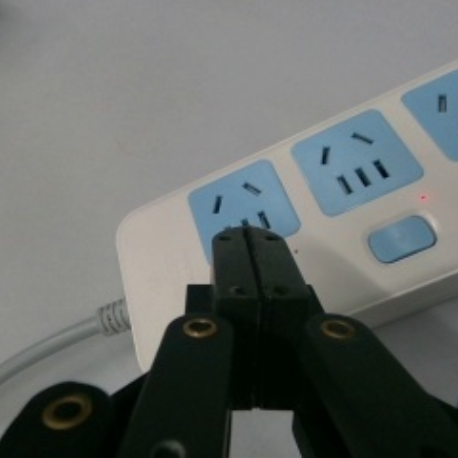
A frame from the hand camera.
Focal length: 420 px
<question>Looking at this picture, how long is the blue button near (405,237), in inches?</question>
<answer>0.7 inches</answer>
<question>I'd like to know the distance between the blue button near (405,237) and the power strip near (436,189). Give it in inches.</question>
<answer>0.7 inches</answer>
<question>What's the camera depth reading for the power strip, in inches?</question>
<answer>5.0 inches</answer>
